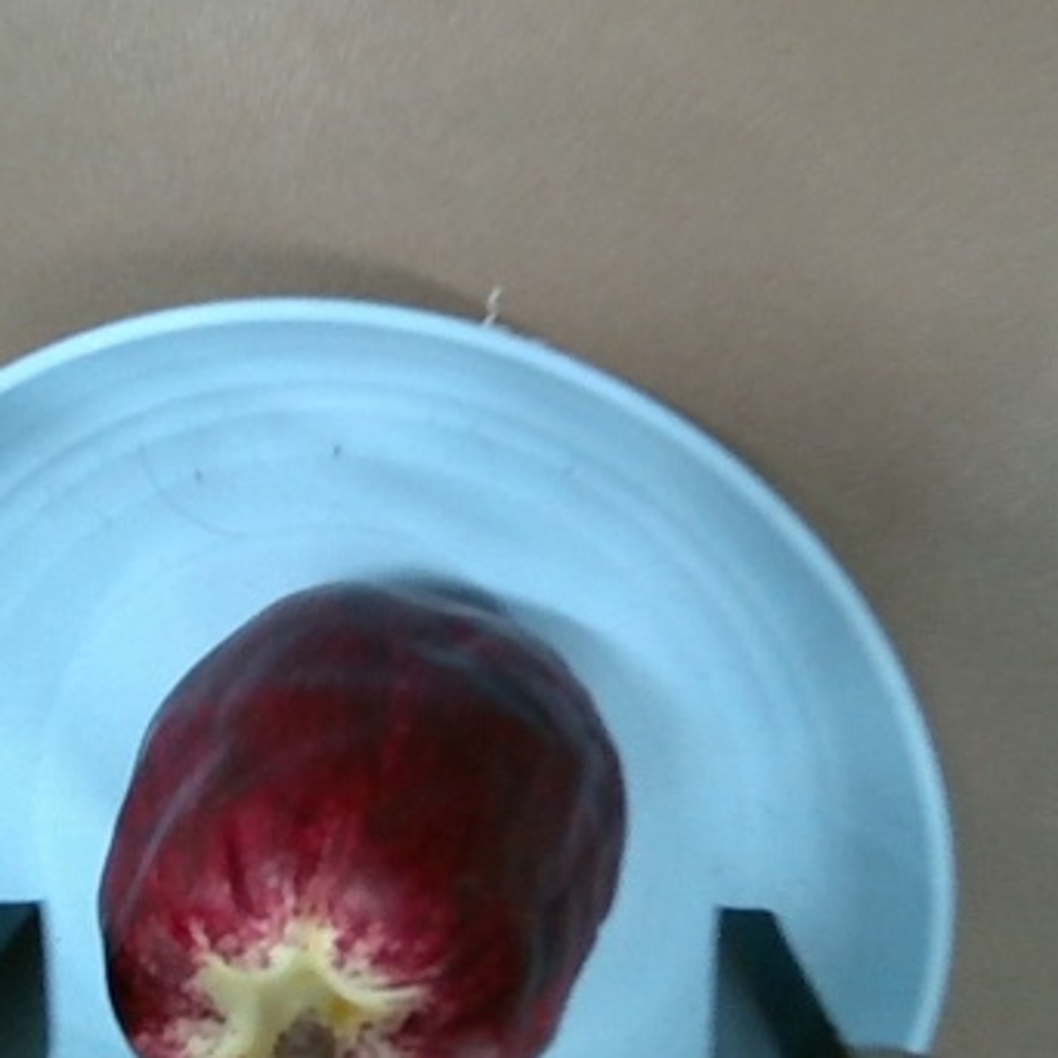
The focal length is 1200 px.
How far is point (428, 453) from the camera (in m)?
0.193
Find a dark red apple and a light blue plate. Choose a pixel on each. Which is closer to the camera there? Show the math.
Dark red apple: pixel (360, 880), depth: about 13.3 cm
Light blue plate: pixel (1, 601), depth: about 20.7 cm
Depths: 13.3 < 20.7
Closer: dark red apple
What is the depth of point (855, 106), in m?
0.183
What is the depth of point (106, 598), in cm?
20.8
